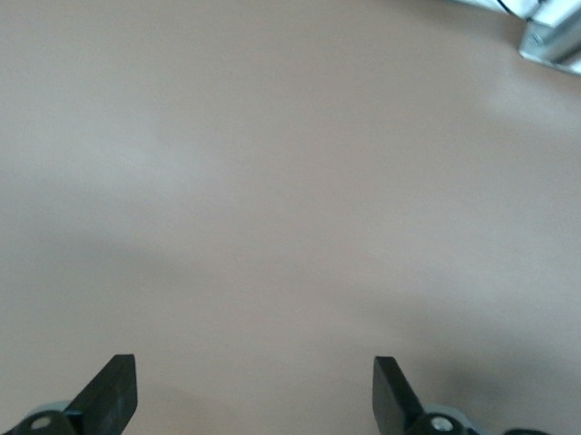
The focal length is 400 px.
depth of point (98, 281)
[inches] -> 18.4 in
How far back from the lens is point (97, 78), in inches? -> 18.7 in
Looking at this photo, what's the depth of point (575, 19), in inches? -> 15.8 in
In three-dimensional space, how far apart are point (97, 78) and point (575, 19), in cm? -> 51.3 cm
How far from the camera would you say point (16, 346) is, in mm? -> 465 mm
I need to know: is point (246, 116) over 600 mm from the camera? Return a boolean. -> false
